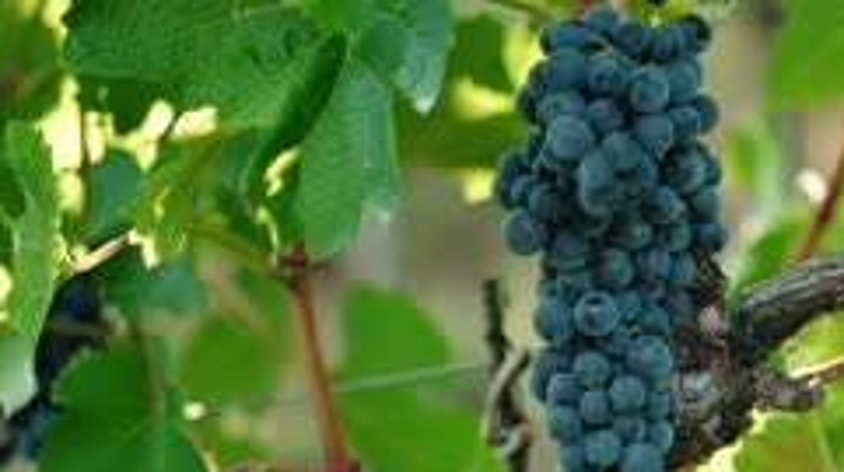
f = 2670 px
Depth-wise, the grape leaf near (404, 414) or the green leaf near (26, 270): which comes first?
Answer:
The green leaf
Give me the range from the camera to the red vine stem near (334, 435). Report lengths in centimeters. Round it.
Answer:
About 89 centimeters
